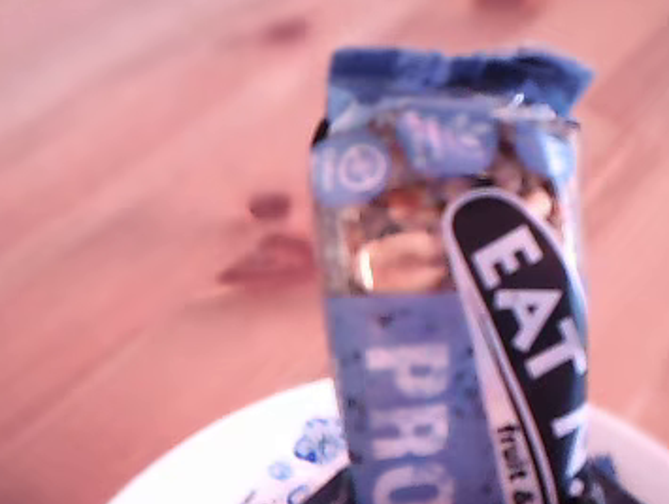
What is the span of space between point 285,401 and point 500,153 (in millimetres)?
136

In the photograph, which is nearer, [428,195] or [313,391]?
[428,195]

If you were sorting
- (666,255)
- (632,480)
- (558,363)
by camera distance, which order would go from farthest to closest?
(666,255)
(632,480)
(558,363)

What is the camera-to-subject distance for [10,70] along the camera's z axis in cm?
37.1

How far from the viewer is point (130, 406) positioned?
269 millimetres

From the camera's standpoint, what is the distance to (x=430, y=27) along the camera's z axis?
15.70 inches

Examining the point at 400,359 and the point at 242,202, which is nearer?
the point at 400,359

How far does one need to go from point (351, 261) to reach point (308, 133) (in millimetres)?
239

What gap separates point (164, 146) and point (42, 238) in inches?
2.35

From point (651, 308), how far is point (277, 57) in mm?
192

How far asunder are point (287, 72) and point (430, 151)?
0.898 feet

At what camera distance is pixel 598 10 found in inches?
16.18

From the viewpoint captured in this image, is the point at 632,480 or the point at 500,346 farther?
the point at 632,480

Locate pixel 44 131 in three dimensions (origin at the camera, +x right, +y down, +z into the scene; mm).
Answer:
(-110, -46, 348)

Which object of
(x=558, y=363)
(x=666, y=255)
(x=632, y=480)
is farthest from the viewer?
(x=666, y=255)

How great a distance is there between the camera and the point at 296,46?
1.269 feet

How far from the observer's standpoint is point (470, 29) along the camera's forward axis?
1.308 ft

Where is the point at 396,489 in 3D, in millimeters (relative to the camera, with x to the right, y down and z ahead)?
(8, 32, 115)

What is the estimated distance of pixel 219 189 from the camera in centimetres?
33.0

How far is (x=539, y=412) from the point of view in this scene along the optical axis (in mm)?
111

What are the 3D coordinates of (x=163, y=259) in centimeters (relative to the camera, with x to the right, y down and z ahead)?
(-5.9, 0.3, 30.7)

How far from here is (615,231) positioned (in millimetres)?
318
